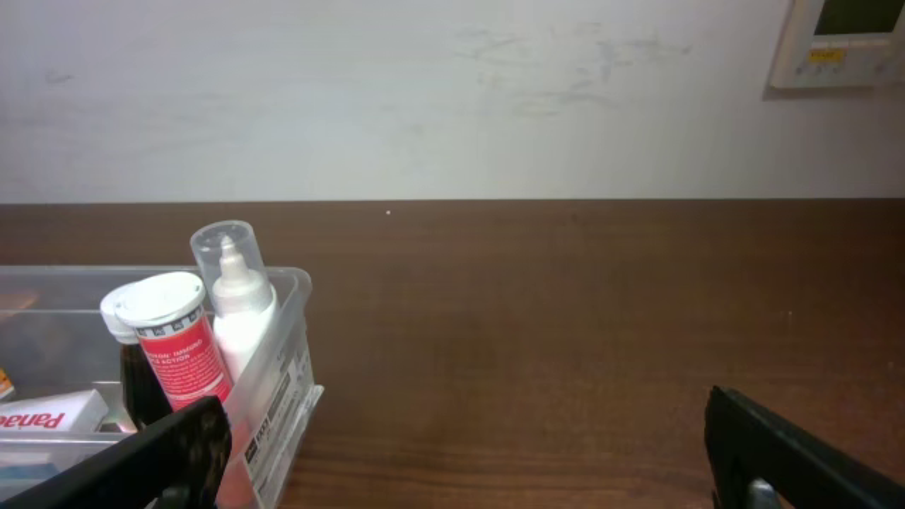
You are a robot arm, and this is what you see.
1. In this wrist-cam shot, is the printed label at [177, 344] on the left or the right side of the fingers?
left
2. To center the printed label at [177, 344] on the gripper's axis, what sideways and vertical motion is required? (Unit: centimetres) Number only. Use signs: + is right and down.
(-12.1, 5.0)
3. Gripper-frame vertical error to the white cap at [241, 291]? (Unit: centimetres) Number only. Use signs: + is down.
4.5
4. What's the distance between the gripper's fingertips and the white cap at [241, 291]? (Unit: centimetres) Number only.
17.7
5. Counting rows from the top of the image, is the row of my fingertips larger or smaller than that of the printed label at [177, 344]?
larger
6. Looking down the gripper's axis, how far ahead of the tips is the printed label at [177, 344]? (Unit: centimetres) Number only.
9.5
